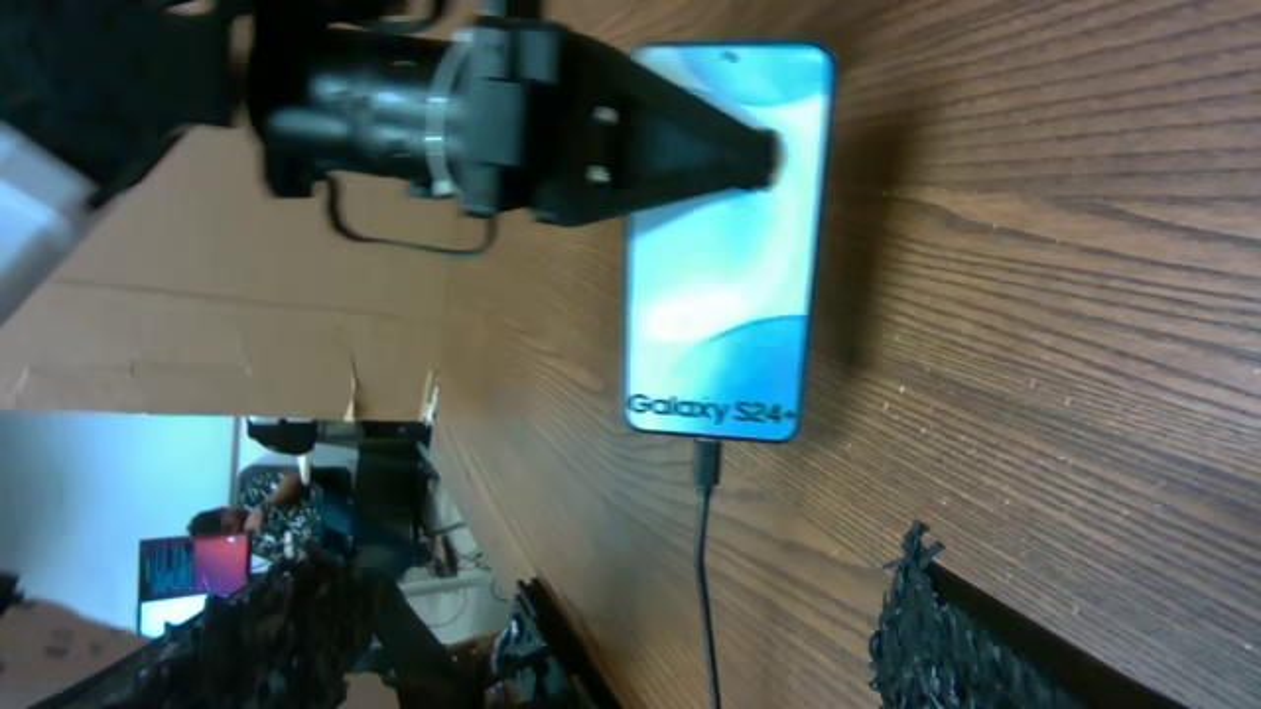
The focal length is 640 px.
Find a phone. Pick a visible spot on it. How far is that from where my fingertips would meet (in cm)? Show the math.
Where the fingertips would meet: at (624, 586), depth ≈ 9.5 cm
Phone: at (720, 247), depth ≈ 24.9 cm
Ahead = object depth - fingertip depth = 24.9 - 9.5 = 15.4 cm
Right of the fingertips ≈ 3.7 cm
Down from the fingertips ≈ -7.5 cm
Total distance = sqrt(ahead^2 + right^2 + down^2) = sqrt(15.4^2 + 3.7^2 + (-7.5)^2) = 17.5 cm
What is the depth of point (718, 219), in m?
0.25
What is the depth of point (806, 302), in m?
0.24
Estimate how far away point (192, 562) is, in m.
2.16
